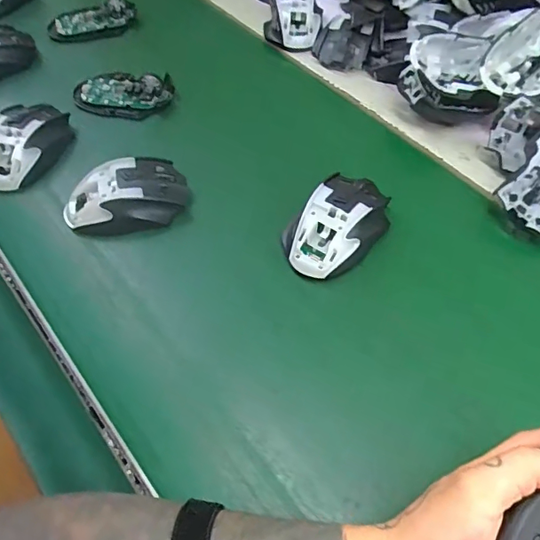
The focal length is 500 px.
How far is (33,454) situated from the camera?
0.361 metres

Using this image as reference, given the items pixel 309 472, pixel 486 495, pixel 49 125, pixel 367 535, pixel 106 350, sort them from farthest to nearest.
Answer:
pixel 49 125, pixel 106 350, pixel 309 472, pixel 367 535, pixel 486 495

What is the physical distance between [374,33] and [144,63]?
28.2 cm

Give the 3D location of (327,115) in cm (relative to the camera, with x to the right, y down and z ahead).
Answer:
(6.5, -17.5, 56.5)

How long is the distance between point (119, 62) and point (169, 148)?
0.190 m

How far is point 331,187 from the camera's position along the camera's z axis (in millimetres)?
458

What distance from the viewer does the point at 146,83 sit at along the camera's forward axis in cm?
57.0

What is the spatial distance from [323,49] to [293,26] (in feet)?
0.177

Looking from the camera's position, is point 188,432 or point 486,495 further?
point 188,432

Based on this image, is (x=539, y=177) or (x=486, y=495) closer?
(x=486, y=495)

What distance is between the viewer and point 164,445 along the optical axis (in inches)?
14.62

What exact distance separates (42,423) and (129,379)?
6.8 cm

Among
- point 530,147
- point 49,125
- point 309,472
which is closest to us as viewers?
point 309,472

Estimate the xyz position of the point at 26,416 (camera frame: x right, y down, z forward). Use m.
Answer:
(-0.179, 0.108, 0.367)

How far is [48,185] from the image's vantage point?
52.7 centimetres

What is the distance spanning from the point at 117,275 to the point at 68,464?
0.158 metres

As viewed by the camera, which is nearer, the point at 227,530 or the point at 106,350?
the point at 227,530

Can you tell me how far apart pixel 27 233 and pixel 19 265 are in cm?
3.9

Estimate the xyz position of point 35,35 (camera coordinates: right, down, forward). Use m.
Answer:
(-0.303, -0.304, 0.650)

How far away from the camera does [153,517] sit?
0.274 meters

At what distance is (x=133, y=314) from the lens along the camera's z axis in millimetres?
429

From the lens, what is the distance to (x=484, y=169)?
1.652ft

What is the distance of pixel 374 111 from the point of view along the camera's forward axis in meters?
0.565
